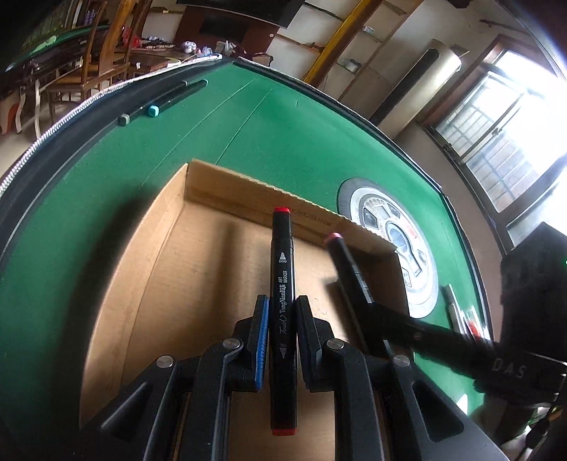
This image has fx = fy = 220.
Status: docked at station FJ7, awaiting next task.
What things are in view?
I can see a green table, an open cardboard box, black pens with red ends, a round grey disc, a wooden chair, a window and parts of a black gripper.
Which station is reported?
Station FJ7.
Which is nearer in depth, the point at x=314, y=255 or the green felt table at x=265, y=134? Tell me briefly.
Closer: the point at x=314, y=255
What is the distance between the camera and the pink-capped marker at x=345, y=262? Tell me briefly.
15.4 centimeters from the camera.
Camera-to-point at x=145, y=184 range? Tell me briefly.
15.1 centimeters or so.
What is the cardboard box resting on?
The green table.
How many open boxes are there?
There is one open box.
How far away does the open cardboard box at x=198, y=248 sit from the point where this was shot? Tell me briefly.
I'd estimate 14.5 centimeters.
